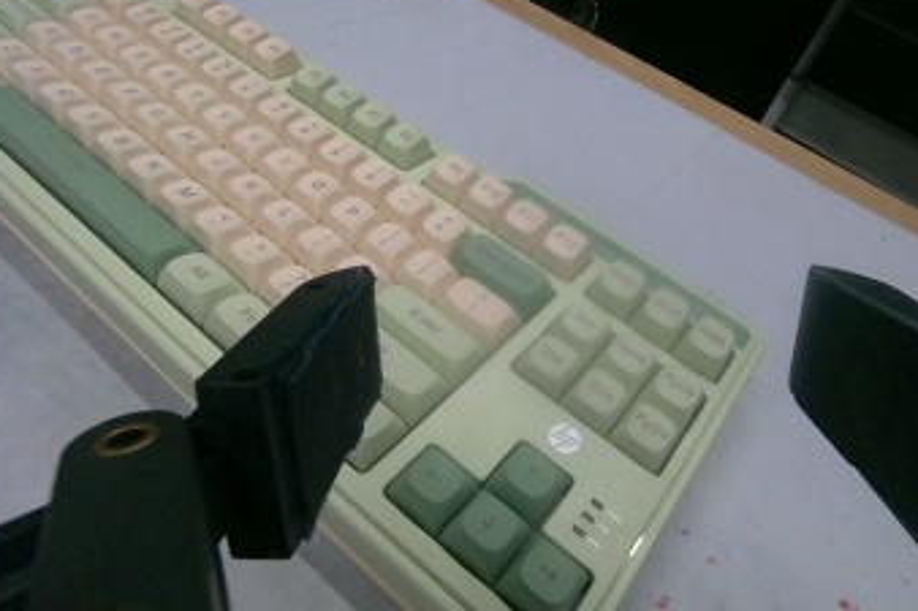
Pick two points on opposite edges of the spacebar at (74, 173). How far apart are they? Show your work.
Actual size ≈ 1.8 cm
Edges: (55, 195), (92, 154)
Size in pixels = sqrt((92 - 55)^2 + (195 - 154)^2) = 55 px
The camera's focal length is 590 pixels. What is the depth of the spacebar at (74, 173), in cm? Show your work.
Depth = focal length * actual size / size in pixels = 590 * 1.8 / 55 = 19.3 cm
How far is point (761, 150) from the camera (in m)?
0.47
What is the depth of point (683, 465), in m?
0.18
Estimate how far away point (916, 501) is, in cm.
7.3
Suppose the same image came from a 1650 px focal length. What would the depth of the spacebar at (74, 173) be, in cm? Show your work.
Depth = focal length * actual size / size in pixels = 1650 * 1.8 / 55 = 54.0 cm
